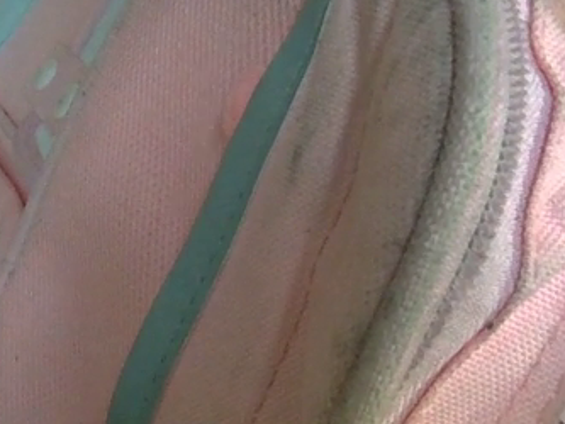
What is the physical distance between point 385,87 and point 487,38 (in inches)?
0.58

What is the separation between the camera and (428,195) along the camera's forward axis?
0.258ft

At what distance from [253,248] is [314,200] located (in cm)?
1.4

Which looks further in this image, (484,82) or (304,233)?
(304,233)

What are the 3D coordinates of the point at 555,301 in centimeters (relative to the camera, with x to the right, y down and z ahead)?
(3.7, 1.2, 8.8)

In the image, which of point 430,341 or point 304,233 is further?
point 304,233

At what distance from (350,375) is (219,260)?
4.0 cm

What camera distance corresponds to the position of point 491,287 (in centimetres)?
8.1

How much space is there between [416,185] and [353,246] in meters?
0.01

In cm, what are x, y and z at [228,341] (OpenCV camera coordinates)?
(-0.9, 2.1, 10.6)

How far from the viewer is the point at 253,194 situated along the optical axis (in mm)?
108

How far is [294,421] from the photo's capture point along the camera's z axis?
9.4 centimetres

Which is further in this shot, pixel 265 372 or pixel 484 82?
pixel 265 372

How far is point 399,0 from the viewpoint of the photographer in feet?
0.30

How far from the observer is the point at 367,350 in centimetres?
7.7

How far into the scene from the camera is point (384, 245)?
8.1cm

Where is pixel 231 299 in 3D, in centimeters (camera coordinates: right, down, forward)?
(-0.8, 1.4, 10.7)

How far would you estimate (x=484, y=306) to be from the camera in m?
0.08

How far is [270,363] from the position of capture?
99 mm
